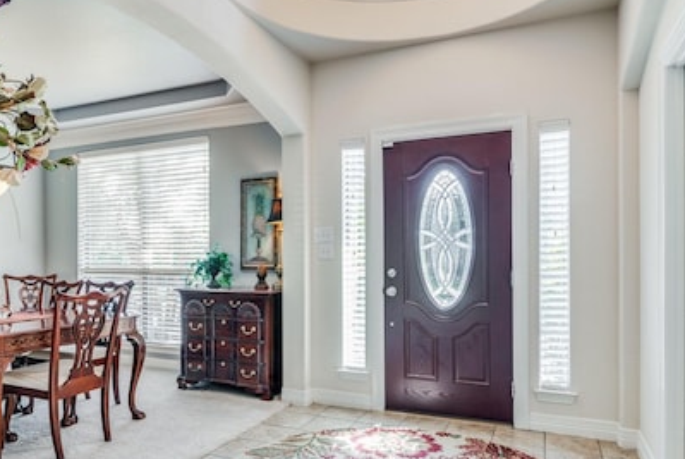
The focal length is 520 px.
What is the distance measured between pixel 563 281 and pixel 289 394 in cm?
231

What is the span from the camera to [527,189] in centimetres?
375

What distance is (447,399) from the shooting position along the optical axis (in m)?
3.90

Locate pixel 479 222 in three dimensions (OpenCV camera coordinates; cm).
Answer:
(99, -4, 386)

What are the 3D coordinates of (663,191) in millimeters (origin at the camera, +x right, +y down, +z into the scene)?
(1590, -179, 2710)

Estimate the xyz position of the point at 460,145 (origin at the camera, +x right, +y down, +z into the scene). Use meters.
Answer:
(0.86, -0.61, 3.94)

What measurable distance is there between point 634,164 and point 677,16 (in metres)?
1.18

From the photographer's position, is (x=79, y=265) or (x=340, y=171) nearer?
(x=340, y=171)

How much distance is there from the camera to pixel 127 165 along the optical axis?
5904 millimetres

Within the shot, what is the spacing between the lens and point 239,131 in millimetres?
5296

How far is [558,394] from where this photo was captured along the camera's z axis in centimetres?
360

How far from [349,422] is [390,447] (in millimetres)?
589

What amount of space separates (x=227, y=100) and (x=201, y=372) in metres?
2.60

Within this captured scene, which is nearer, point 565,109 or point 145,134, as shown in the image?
point 565,109

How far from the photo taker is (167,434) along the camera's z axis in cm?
344

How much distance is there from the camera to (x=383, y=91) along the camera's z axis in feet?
13.8

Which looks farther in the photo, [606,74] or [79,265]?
[79,265]

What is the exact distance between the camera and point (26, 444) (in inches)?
125

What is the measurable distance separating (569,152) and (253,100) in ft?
7.49

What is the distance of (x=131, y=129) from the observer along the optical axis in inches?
229

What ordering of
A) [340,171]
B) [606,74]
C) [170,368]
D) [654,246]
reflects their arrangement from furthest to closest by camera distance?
[170,368], [340,171], [606,74], [654,246]

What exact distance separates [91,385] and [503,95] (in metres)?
3.45

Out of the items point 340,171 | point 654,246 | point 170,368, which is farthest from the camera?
point 170,368
